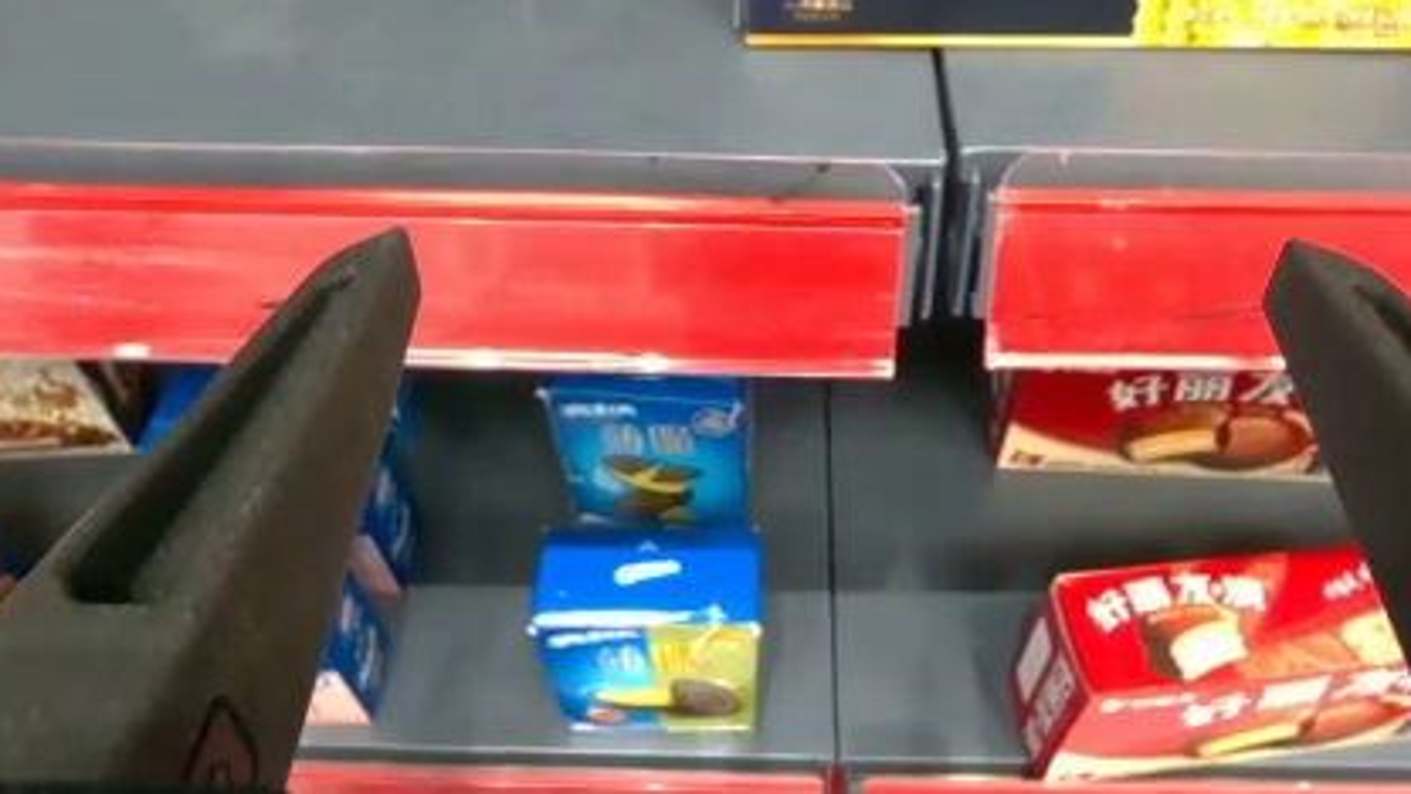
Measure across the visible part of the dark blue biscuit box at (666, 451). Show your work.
Physical size ≈ 9.3 cm
Endpoints: (561, 451), (747, 451)
Apparent size = 747 - 561 = 186 px
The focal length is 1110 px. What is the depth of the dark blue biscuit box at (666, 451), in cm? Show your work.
Distance = focal length * physical size / apparent size = 1110 * 9.3 / 186 = 55.5 cm
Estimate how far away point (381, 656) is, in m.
0.55
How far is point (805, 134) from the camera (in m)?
0.23
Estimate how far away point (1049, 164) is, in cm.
22.7
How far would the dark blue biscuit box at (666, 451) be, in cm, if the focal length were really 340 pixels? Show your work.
Distance = focal length * physical size / apparent size = 340 * 9.3 / 186 = 17.0 cm
